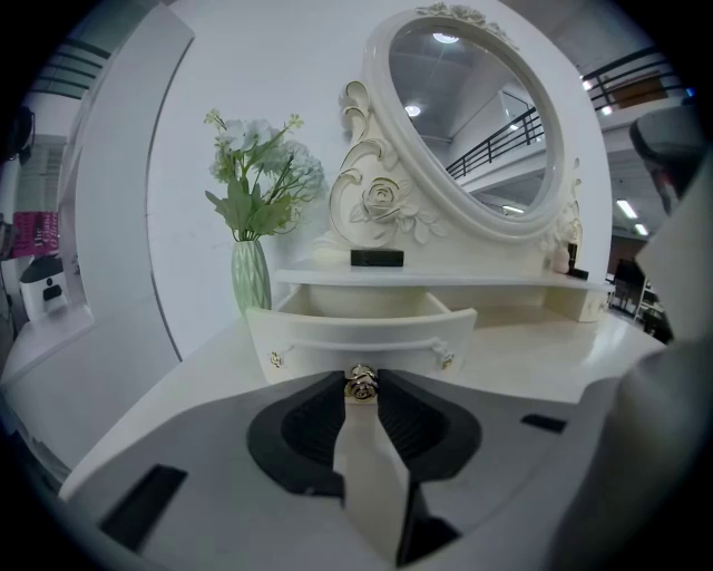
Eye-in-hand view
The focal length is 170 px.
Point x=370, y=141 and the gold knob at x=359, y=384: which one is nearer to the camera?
The gold knob at x=359, y=384 is closest.

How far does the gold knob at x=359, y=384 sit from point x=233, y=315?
approx 41.1 cm

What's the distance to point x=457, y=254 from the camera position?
Maybe 27.9 cm.

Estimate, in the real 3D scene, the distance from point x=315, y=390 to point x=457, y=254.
I'd say 30.7 cm.

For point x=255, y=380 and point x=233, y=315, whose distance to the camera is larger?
Point x=233, y=315 is the more distant one.

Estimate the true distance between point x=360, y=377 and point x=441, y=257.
About 25.8 cm.

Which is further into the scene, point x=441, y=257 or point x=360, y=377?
Point x=441, y=257 is the more distant one.

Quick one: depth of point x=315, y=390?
Close to 7.7 cm.

